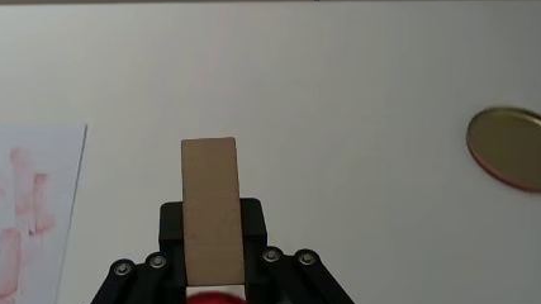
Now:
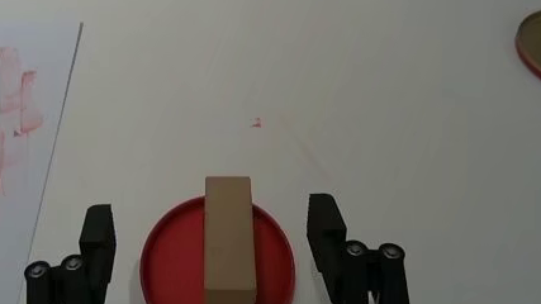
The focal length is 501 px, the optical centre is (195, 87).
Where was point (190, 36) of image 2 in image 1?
[184, 136]
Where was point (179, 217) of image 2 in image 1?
out of view
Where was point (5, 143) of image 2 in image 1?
[22, 243]
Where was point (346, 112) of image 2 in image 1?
[321, 208]
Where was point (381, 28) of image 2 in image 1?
[351, 127]
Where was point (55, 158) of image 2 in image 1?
[66, 257]
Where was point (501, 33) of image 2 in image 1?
[455, 130]
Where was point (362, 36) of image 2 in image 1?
[335, 134]
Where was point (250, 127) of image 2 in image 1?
hidden
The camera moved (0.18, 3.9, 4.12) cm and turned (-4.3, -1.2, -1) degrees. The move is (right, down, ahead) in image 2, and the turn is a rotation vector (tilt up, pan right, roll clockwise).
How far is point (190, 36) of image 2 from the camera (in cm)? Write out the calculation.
Same point in image 1: (184, 136)
Lens distortion: small
Corrected for the turn = (184, 136) rotated by (4.3, 1.2, 1) degrees = (194, 98)
Disparity in y = 98 - 36 = 62 px
Pixels from centre = 98 - 87 = 11 px
Depth = (focal length * move down - pixels from centre * move ahead) / disparity = (501 * 3.9 - 11 * 4.12) / 62 = (1953.9 - 45.32) / 62 = 1908.58 / 62 = 30.8 cm
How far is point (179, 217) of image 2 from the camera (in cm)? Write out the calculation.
Same point in image 1: out of view, so can't triangulate
Estimated depth ~ 22.6 cm
